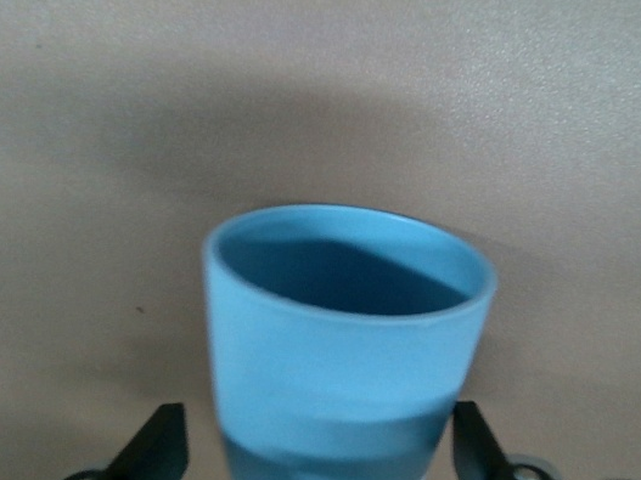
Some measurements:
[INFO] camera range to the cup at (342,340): 4.3 in
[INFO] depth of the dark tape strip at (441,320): can't see any dark tape strip
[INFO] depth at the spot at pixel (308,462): 4.9 in
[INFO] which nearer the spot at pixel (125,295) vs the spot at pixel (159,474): the spot at pixel (159,474)
